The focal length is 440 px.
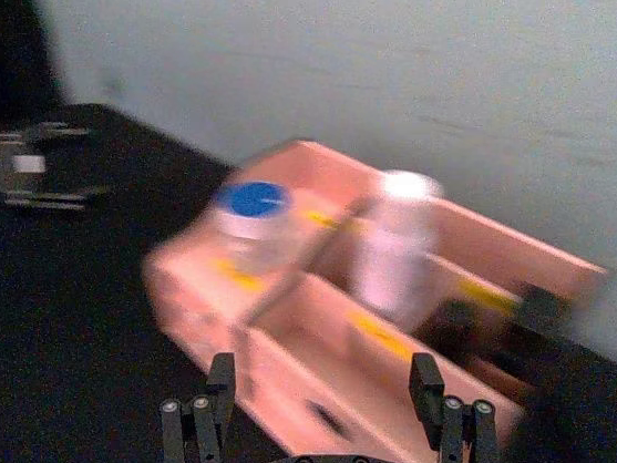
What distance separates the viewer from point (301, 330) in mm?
356

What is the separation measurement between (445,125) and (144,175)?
43.6cm

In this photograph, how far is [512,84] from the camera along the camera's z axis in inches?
14.04

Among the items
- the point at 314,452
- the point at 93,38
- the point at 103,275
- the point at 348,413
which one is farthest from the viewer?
the point at 93,38

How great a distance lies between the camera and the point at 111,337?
1.317 feet

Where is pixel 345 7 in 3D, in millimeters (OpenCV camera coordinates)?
(36, -219, 422)

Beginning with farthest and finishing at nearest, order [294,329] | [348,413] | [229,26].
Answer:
[229,26], [294,329], [348,413]

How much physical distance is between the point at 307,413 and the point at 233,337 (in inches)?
3.04

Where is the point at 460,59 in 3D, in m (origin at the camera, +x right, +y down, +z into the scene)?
(0.131, -0.148, 0.373)

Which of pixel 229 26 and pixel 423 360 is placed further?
pixel 229 26

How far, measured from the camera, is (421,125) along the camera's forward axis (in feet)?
1.405

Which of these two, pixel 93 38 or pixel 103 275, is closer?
pixel 103 275

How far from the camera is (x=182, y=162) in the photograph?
67.2 centimetres

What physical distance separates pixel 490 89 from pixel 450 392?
25.2cm

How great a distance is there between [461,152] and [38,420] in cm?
42.7

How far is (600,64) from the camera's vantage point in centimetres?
31.1

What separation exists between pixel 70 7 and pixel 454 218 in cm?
79.8

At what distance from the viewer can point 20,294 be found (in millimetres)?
442

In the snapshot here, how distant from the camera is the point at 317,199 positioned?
446 mm

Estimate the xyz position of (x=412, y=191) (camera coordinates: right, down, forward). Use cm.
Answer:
(6.1, -2.4, 25.5)

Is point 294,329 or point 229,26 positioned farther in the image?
point 229,26

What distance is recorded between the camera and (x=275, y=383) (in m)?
0.306

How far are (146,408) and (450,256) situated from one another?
0.276m
